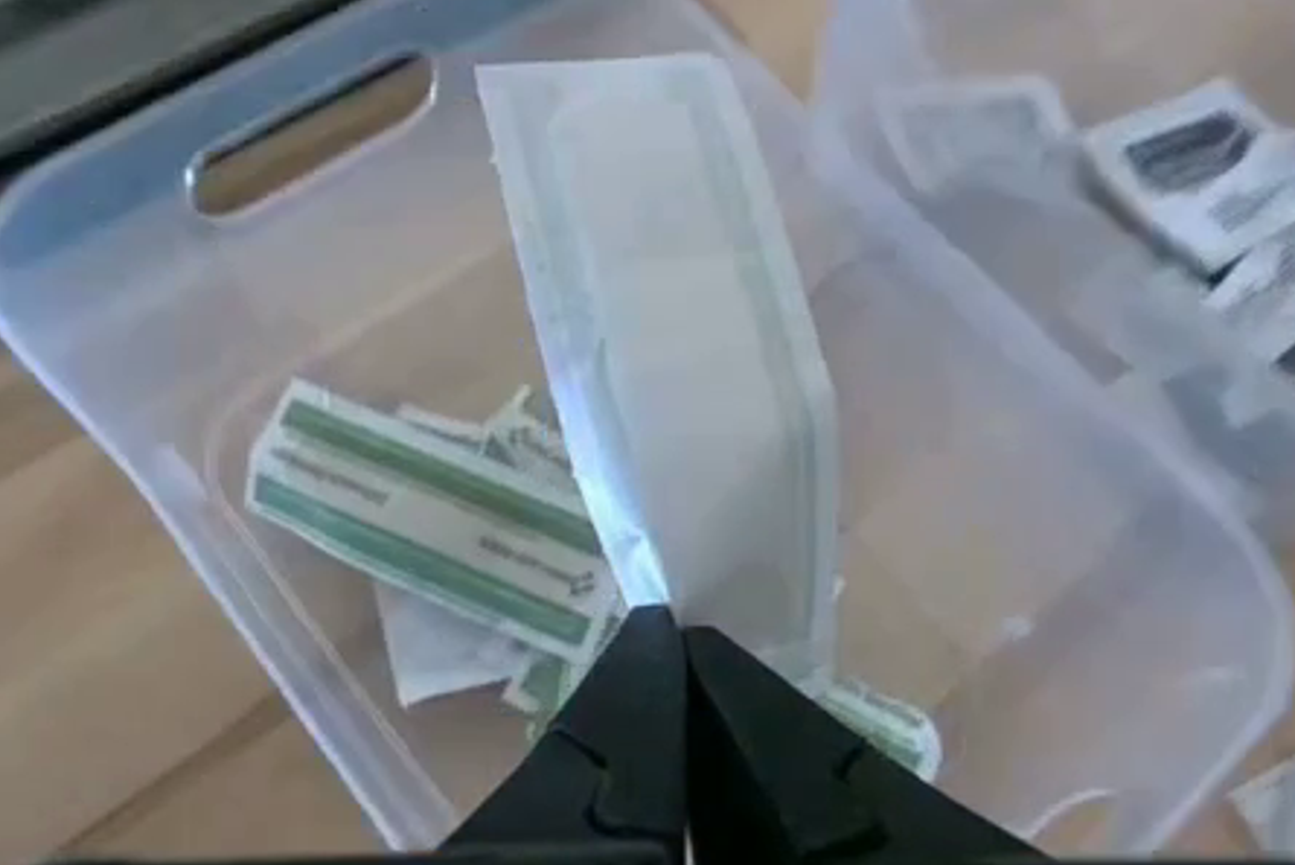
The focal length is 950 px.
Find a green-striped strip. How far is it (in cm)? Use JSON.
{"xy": [371, 543], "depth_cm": 21.0}
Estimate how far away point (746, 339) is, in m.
0.13
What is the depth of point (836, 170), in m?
0.27
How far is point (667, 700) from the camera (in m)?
0.08
